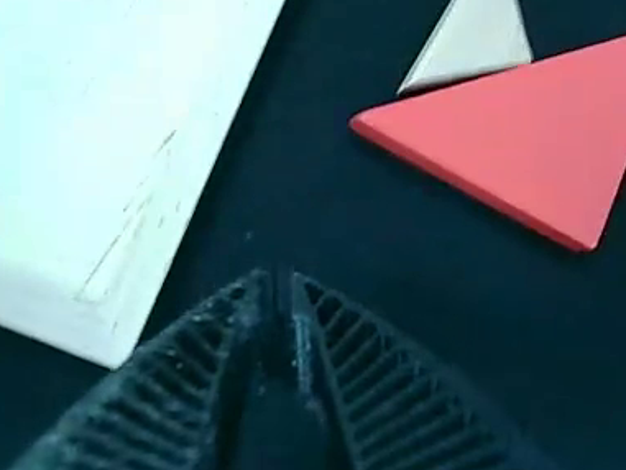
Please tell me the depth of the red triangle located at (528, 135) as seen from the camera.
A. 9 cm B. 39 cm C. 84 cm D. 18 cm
D
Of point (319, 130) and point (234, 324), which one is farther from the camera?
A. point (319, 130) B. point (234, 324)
A
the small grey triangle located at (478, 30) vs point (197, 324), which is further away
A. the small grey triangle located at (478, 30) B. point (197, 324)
A
